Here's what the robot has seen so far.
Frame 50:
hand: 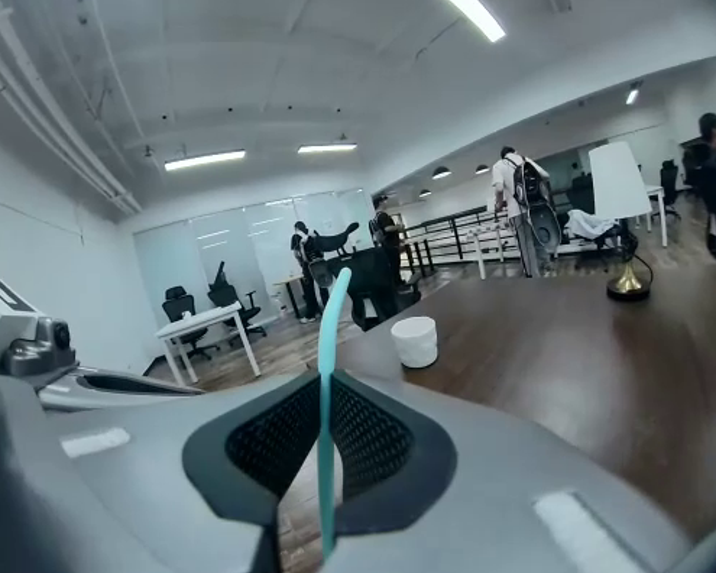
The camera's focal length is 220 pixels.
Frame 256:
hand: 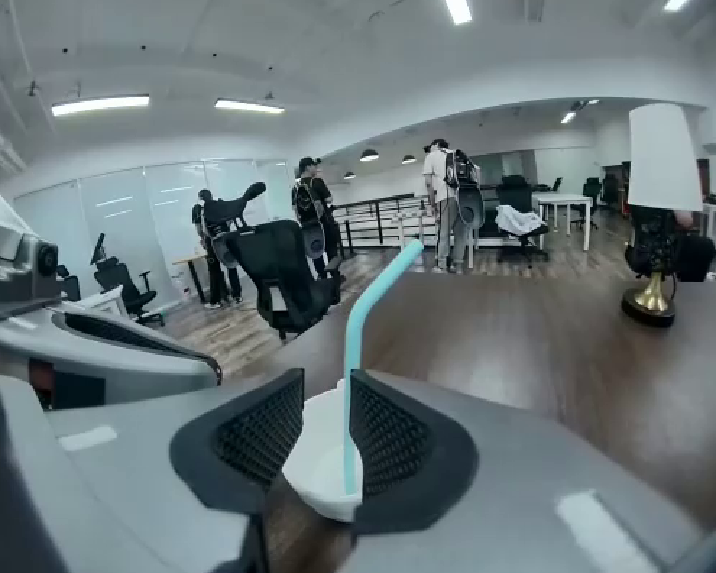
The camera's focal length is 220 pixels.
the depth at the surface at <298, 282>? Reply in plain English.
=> Roughly 1.17 m from the viewpoint.
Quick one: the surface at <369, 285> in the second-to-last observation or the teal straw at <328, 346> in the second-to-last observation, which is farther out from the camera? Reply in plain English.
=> Probably the surface at <369, 285> in the second-to-last observation.
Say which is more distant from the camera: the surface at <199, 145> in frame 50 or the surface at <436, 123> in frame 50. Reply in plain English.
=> The surface at <436, 123> in frame 50 is the more distant one.
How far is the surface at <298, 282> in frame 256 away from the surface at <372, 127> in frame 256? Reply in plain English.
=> roughly 3.46 m
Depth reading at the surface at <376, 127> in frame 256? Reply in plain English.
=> It's roughly 3.19 m from the lens.
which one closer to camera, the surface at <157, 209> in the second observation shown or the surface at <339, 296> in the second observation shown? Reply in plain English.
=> Pretty sure it's the surface at <339, 296> in the second observation shown.
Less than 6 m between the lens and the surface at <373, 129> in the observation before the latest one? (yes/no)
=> Yes.
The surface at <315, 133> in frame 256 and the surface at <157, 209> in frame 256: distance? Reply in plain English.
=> Roughly 3.33 m.
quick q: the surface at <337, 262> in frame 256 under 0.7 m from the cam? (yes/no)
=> No.
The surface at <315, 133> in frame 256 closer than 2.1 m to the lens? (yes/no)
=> No.
